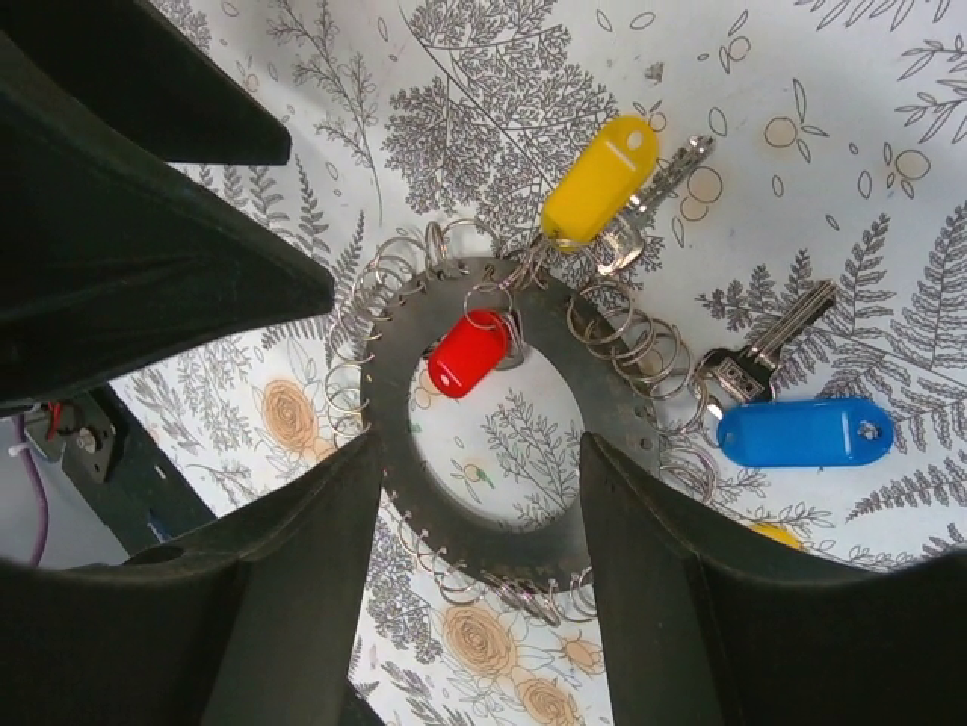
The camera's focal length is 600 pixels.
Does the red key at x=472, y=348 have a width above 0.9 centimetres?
yes
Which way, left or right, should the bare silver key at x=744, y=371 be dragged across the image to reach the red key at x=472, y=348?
left
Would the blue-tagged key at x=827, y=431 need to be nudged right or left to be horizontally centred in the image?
left
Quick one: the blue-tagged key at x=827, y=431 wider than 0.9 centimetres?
yes
